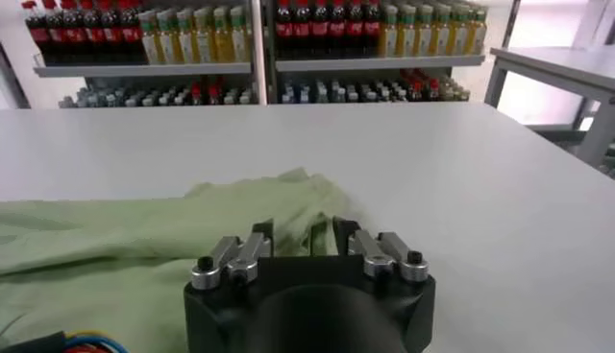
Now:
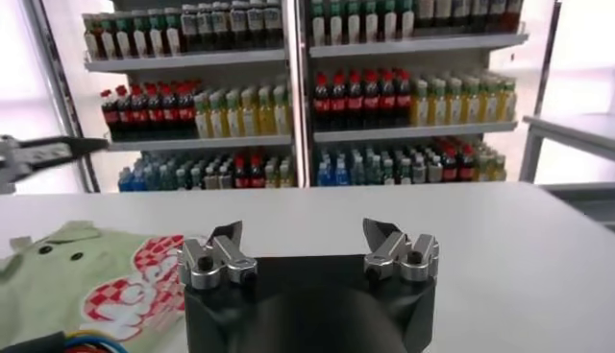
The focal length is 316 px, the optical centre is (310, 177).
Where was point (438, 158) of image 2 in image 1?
[404, 92]
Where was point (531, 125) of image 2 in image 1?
[498, 57]
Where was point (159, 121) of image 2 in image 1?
[99, 42]
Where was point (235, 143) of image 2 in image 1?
[190, 70]
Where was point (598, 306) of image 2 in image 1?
[527, 204]
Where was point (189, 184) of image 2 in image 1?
hidden
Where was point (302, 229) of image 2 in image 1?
[242, 141]
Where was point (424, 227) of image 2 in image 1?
[372, 140]
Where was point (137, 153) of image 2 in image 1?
[81, 82]
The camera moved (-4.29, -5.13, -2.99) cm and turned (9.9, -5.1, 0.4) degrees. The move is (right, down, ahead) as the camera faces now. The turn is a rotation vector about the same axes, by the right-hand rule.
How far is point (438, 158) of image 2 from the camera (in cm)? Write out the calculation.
In image 1: (404, 92)
Lens distortion: small
Without the rotation = (404, 92) rotated by (-9.9, 5.1, -0.4) degrees = (432, 146)
Disparity in y = 146 − 158 = -12 px
Pixels from centre = 146 − 177 = -31 px
Depth = (focal length × move down − pixels from centre × move ahead) ÷ disparity = (316 × (-5.13) − (-31) × (-2.99)) ÷ (-12) = (-1621.08 − 92.69) ÷ (-12) = -1713.77 ÷ (-12) = 142.8 cm
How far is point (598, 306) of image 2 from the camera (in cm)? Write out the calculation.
In image 1: (527, 204)
Lens distortion: small
Without the rotation = (527, 204) rotated by (-9.9, 5.1, -0.4) degrees = (580, 263)
Disparity in y = 263 − 306 = -43 px
Pixels from centre = 263 − 177 = 86 px
Depth = (focal length × move down − pixels from centre × move ahead) ÷ disparity = (316 × (-5.13) − 86 × (-2.99)) ÷ (-43) = (-1621.08 − (-257.14)) ÷ (-43) = -1363.94 ÷ (-43) = 31.7 cm
